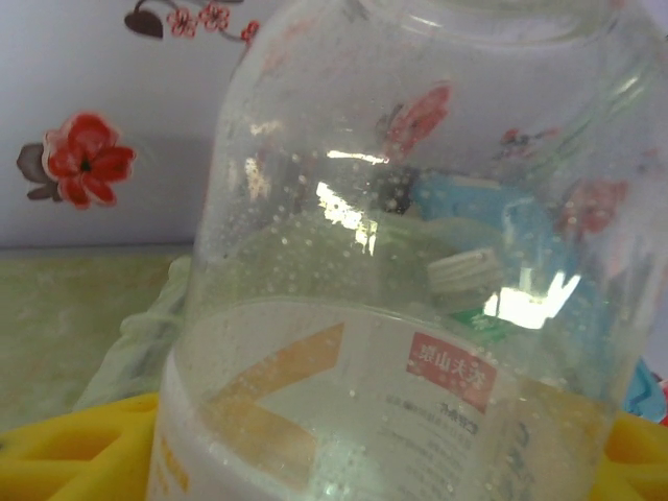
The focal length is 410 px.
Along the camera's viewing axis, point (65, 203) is 15 in out.
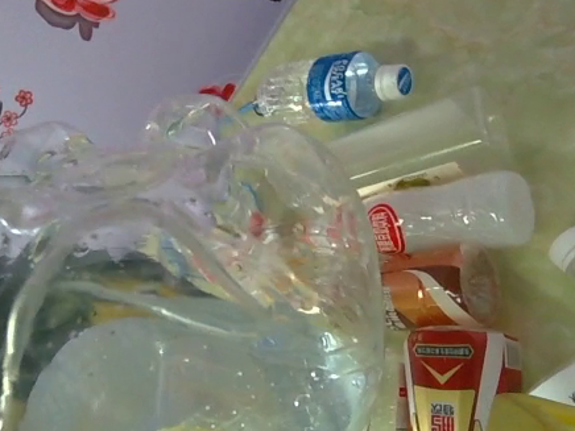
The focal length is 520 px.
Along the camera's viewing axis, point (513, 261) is 15 in out.
